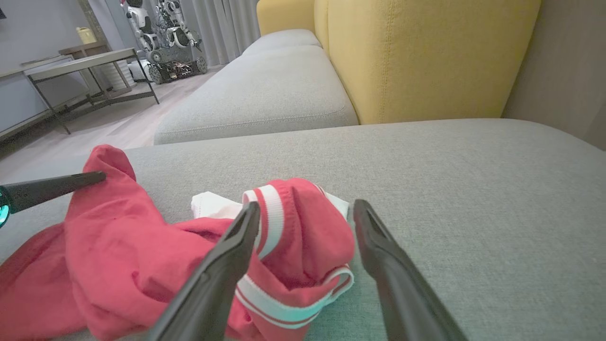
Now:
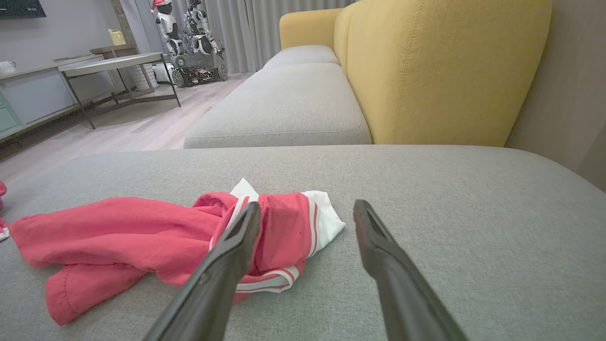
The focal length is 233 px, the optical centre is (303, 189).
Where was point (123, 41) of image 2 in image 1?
[93, 39]
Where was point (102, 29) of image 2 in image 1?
[69, 28]
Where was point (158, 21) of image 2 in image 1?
[129, 15]
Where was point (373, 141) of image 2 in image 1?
[359, 122]
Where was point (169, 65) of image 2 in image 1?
[145, 61]
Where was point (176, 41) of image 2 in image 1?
[150, 36]
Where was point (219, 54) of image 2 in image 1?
[197, 46]
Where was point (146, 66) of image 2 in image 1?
[120, 64]
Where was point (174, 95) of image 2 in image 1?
[151, 92]
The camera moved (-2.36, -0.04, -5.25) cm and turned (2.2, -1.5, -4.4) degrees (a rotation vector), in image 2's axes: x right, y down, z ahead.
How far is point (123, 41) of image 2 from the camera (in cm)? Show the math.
In image 1: (93, 39)
Lens distortion: too large to triangulate
Estimated depth ~ 251.1 cm
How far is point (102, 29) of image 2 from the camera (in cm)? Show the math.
In image 1: (69, 28)
Lens distortion: too large to triangulate
Estimated depth ~ 261.6 cm
